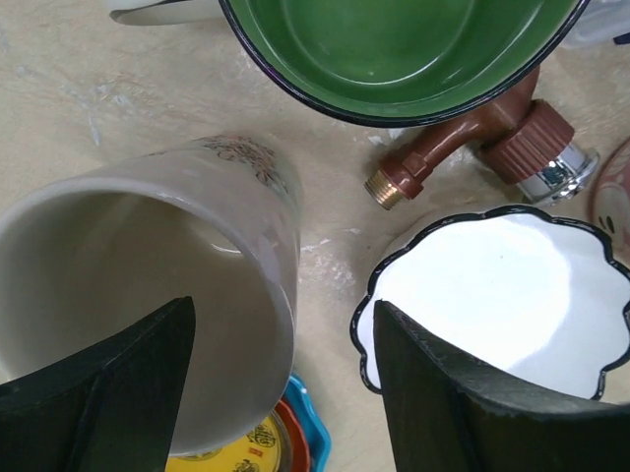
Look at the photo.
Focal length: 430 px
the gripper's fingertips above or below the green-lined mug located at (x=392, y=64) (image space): below
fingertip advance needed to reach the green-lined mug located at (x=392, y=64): 12 cm
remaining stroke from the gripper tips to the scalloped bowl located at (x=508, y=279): 6 cm
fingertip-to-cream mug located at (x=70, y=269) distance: 7 cm
